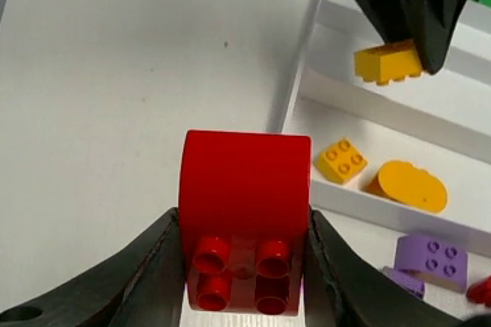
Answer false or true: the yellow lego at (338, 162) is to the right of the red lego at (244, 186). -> true
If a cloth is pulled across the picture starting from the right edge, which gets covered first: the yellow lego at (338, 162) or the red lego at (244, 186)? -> the yellow lego
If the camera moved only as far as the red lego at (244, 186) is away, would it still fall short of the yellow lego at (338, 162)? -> yes
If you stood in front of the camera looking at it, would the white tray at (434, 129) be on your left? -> yes
